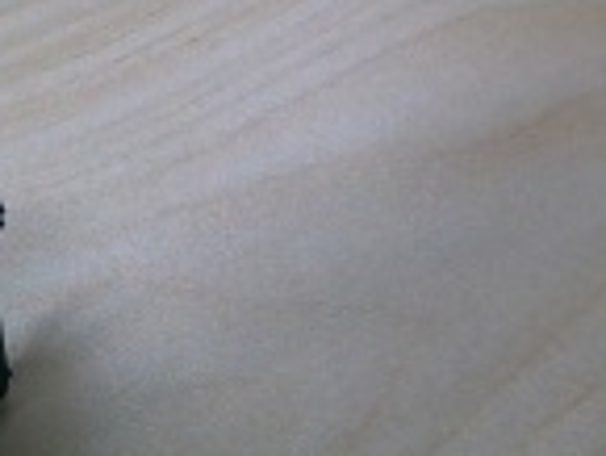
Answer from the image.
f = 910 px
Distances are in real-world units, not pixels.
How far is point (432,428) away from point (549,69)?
5.0 cm
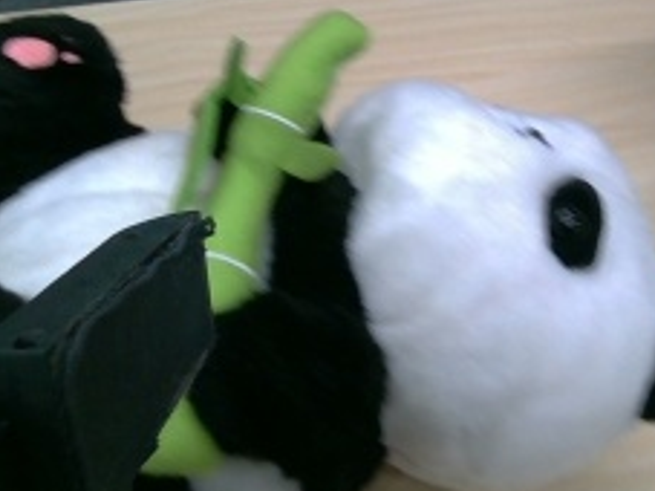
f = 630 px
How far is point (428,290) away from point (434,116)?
4.8 cm
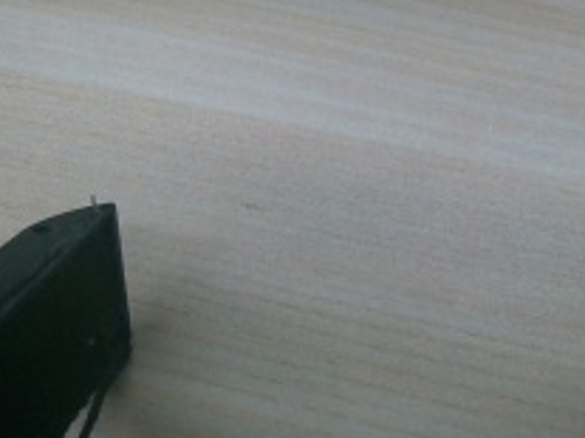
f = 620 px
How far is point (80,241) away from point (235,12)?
7.4 cm
